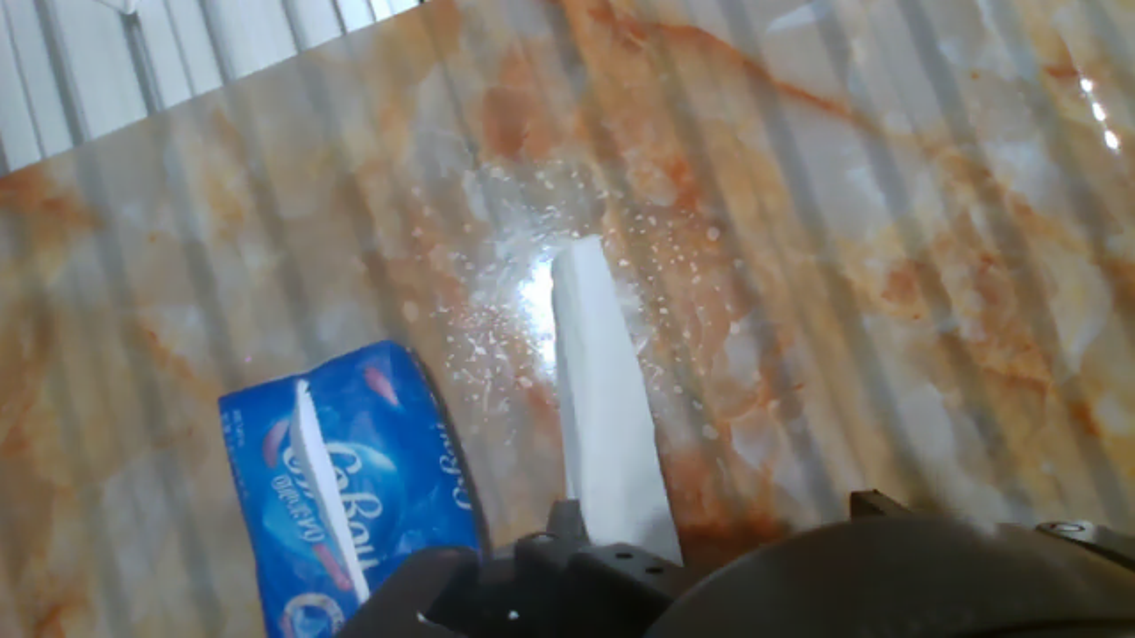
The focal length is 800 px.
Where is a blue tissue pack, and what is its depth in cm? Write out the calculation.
Location: (387, 436)
Endpoints: (245, 520), (460, 458)
Span in the image = √((460 - 245)² + (520 - 458)²) = 224 px
Physical span ≈ 9.9 cm
Distance from the camera = focal length · physical span / span in the image = 800 · 9.9 / 224 = 35.4 cm
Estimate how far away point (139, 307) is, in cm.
43.5
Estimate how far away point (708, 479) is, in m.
0.413
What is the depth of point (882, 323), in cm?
42.0
